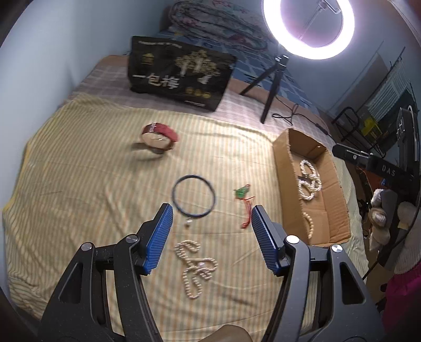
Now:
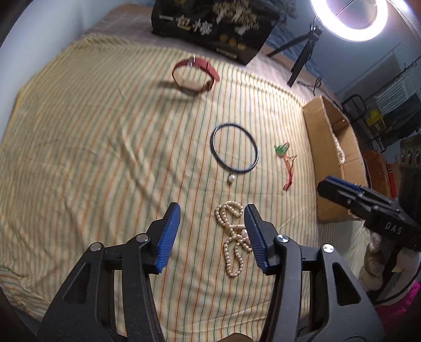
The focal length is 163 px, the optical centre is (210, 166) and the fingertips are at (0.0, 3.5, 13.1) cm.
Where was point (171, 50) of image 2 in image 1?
[143, 110]
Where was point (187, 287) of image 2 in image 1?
[154, 303]
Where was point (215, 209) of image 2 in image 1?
[174, 246]
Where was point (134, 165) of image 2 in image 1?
[114, 213]
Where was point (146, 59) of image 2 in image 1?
[123, 121]
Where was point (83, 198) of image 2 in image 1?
[81, 235]
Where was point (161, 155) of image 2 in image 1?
[133, 206]
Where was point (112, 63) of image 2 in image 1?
[97, 126]
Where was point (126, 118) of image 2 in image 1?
[108, 178]
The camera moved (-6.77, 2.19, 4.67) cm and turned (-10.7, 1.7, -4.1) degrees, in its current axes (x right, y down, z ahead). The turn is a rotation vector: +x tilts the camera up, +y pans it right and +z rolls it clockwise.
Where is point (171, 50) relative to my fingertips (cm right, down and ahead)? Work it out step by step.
In image 1: (143, 110)
Lens distortion: significant, but it mostly cancels in the depth
Corrected for the turn = (143, 110) rotated by (10.7, -1.7, 4.1) degrees = (137, 67)
Parallax in x = 137 - 171 = -34 px
Pixels from centre = 137 - 210 = -73 px
Depth = (focal length * move right - pixels from centre * move ahead) / parallax = (163 * (-6.77) - (-73) * 4.67) / (-34) = (-1103.51 - (-340.91)) / (-34) = -762.6 / (-34) = 22.4 cm
Right of the camera ~ -6.8 cm
Down from the camera ~ -20.1 cm
Offset = (right, down, depth) - fingertips = (-6.8, -20.1, 22.4) - (0.0, 3.5, 13.1) = (-6.8, -23.6, 9.3) cm
If I closed now, would that point be between the fingertips? no
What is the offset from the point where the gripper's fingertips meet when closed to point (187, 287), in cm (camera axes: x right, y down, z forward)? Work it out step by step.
In image 1: (154, 303)
Lens distortion: too large to triangulate
Depth by eye ~ 13.2 cm
Right of the camera ~ -2.4 cm
Down from the camera ~ 12.6 cm
Offset = (right, down, depth) - fingertips = (-2.4, 12.6, 13.2) - (0.0, 3.5, 13.1) = (-2.4, 9.1, 0.1) cm
If I closed now, would that point be between the fingertips? no
